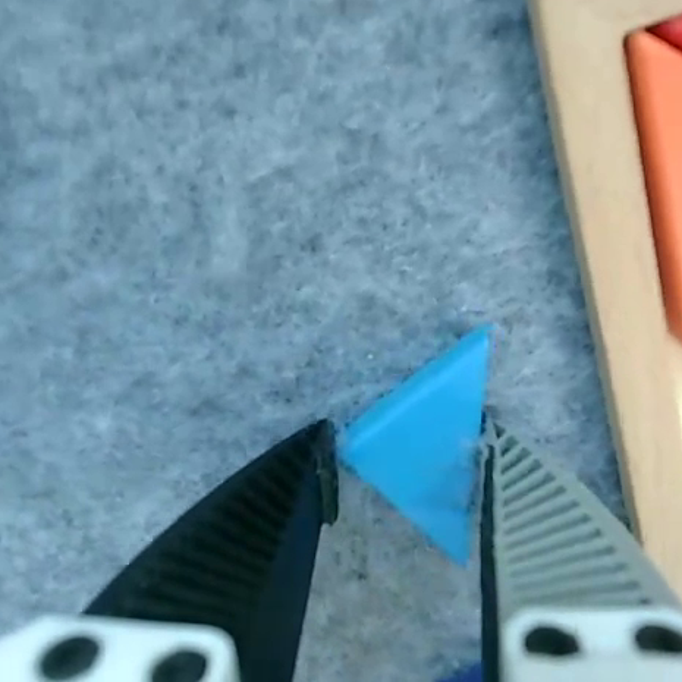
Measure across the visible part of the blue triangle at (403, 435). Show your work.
True size ≈ 2.3 cm
Opposite edges: (343, 429), (478, 444)
Size in pixels = sqrt((478 - 343)^2 + (444 - 429)^2) = 136 px
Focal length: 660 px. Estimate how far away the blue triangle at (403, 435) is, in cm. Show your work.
Distance = focal length * true size / size in pixels = 660 * 2.3 / 136 = 11.2 cm
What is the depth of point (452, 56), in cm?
9.4
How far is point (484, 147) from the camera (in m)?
0.098
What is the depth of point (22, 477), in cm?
12.1
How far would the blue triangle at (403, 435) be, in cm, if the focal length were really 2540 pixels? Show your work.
Distance = focal length * true size / size in pixels = 2540 * 2.3 / 136 = 43.0 cm
